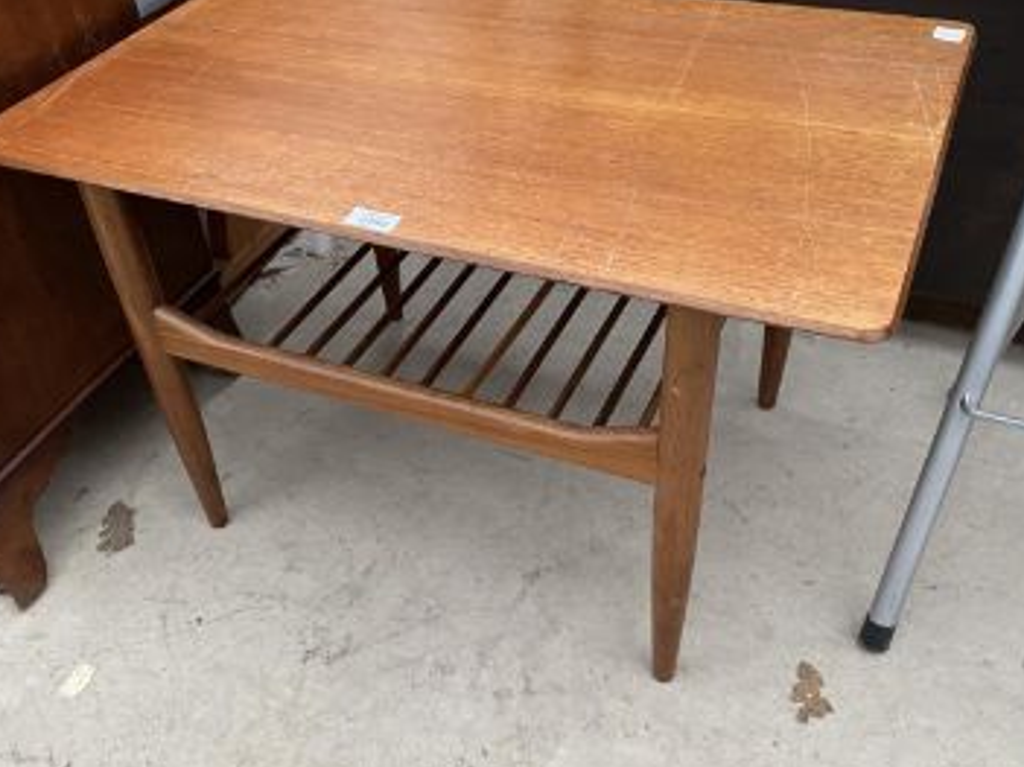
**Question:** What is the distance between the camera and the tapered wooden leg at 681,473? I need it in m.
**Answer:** 1.16

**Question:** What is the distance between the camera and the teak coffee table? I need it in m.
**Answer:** 1.09

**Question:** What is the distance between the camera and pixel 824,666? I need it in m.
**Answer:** 1.38

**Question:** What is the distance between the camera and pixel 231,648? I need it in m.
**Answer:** 1.43

